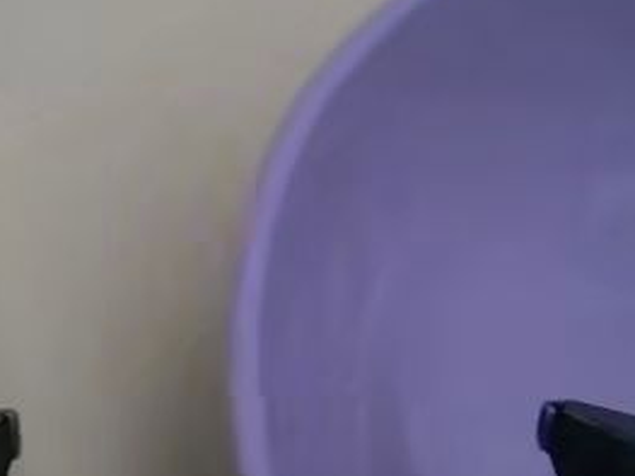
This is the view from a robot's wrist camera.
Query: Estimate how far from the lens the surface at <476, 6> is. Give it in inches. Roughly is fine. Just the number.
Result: 5
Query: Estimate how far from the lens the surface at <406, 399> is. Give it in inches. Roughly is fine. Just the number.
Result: 5
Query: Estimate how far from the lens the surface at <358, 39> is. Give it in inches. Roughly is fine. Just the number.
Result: 4
